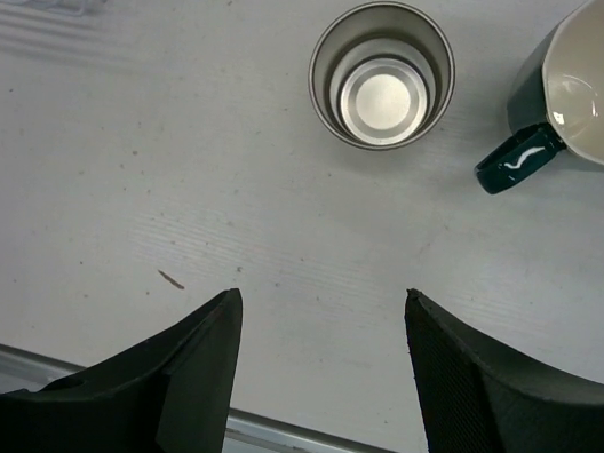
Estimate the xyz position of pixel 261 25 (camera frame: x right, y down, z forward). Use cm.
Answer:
(-2.9, -14.4, 32.6)

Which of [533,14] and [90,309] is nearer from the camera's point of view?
[533,14]

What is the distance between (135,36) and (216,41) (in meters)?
0.07

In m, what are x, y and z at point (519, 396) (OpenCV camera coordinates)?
(0.030, 0.023, 0.060)

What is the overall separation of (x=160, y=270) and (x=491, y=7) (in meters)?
0.30

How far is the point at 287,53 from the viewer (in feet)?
1.06

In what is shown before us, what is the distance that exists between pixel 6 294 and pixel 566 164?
0.45 m

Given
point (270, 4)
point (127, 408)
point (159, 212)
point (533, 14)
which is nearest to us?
point (127, 408)

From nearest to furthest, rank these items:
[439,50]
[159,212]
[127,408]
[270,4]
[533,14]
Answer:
[127,408] → [439,50] → [533,14] → [270,4] → [159,212]

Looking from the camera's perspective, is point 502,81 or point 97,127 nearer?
point 502,81

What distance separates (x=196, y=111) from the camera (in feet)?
1.12

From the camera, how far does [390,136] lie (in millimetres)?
315

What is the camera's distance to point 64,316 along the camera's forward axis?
1.248 feet

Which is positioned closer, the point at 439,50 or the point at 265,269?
the point at 439,50

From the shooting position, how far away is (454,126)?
30.6cm

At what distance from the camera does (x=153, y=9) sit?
13.41 inches

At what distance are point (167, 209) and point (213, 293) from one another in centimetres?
7.4

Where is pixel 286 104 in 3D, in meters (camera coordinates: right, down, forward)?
(-0.011, -0.088, 0.328)

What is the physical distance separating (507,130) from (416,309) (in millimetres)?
220

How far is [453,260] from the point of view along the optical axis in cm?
31.4

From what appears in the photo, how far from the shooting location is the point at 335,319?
1.098ft

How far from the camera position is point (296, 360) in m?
0.34

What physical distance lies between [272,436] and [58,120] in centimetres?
30.1
